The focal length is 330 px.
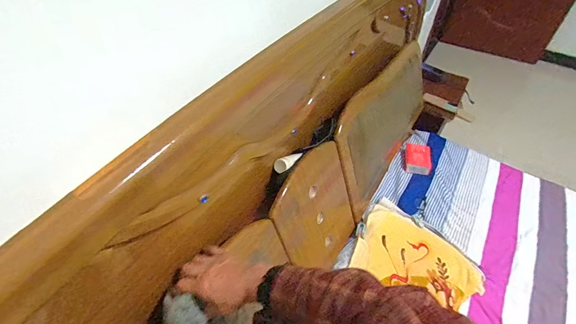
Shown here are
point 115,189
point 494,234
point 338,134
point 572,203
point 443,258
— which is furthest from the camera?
point 572,203

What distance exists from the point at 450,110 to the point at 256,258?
1315 millimetres

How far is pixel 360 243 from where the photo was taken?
1012mm

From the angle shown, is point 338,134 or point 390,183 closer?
point 338,134

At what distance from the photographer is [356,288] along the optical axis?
0.371 m

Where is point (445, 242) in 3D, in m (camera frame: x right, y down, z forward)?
(0.510, 0.261, 1.063)

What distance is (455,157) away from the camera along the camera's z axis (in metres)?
1.457

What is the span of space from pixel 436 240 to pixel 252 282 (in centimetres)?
76.7

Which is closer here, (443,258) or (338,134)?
(338,134)

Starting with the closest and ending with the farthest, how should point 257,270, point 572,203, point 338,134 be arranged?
point 257,270
point 338,134
point 572,203

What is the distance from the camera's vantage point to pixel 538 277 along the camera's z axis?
110.3cm

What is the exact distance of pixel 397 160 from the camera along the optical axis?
140.3 cm

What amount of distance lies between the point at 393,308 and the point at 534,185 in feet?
4.548

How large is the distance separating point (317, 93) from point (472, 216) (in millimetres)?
850

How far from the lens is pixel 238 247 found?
57.5 centimetres

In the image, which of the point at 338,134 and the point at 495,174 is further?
the point at 495,174

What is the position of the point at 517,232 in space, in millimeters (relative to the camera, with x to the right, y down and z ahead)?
(839, 259, 1201)

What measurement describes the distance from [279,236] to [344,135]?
0.357 m

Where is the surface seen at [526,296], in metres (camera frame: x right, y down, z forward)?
(0.776, 0.435, 1.067)

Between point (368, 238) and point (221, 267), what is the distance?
0.620 meters

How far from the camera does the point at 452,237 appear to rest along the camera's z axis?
1207mm

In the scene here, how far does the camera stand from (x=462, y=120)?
260.0cm

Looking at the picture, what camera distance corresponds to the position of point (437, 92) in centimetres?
189.7
